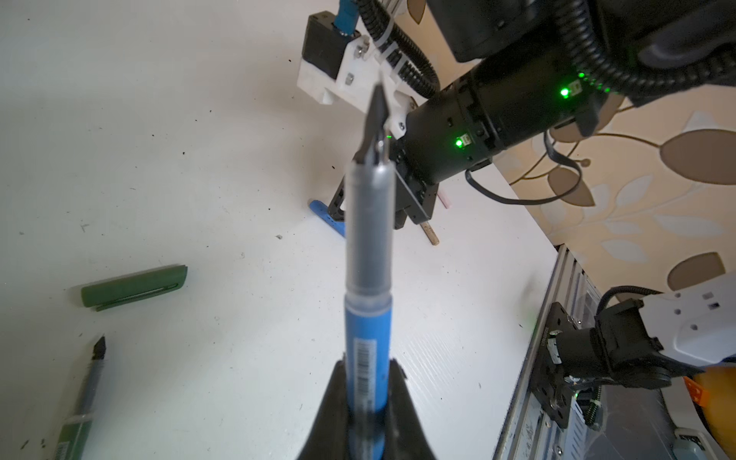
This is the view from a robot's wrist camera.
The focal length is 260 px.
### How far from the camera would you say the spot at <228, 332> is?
The depth is 207 mm.

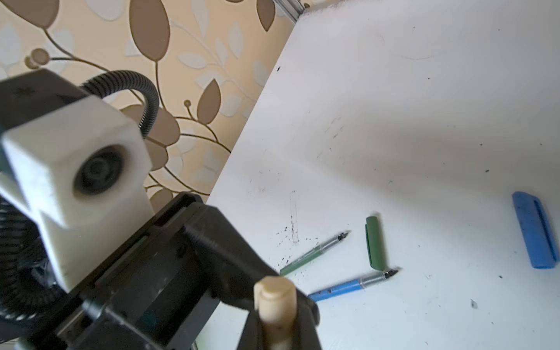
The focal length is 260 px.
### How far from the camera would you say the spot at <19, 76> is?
The depth is 88 mm.

